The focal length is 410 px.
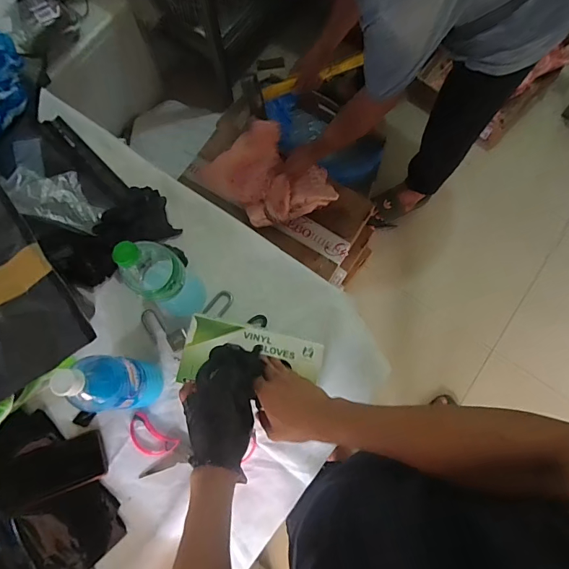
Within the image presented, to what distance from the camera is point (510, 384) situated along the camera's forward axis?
1429mm

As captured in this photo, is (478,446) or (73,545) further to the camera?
(73,545)

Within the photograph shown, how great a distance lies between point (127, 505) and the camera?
667mm

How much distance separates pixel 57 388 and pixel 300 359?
338 mm

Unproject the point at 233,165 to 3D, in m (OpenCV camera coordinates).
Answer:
(-0.135, -0.315, 1.082)

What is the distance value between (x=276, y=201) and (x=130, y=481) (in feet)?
2.55

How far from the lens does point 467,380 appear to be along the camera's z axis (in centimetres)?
144.6

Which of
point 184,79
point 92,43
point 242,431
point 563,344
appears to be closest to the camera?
point 242,431

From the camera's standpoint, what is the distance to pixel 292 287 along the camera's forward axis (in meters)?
0.75

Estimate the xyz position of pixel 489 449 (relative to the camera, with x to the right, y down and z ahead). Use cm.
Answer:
(20.0, 16.1, 39.7)

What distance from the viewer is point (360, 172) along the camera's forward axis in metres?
1.54

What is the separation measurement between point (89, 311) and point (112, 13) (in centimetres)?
108.2

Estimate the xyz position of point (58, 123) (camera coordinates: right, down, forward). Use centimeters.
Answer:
(-45.9, -32.7, 83.0)

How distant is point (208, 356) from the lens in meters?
0.65

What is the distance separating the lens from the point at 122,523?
2.156 ft

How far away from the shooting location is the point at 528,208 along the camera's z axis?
1577 mm

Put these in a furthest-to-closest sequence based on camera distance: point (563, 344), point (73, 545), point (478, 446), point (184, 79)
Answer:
point (184, 79), point (563, 344), point (73, 545), point (478, 446)

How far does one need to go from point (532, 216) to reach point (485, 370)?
24.91 inches

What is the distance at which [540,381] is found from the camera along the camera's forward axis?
1.42m

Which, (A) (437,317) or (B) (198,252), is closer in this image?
(B) (198,252)

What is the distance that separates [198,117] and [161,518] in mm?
1431

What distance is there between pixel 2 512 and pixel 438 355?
4.303 ft
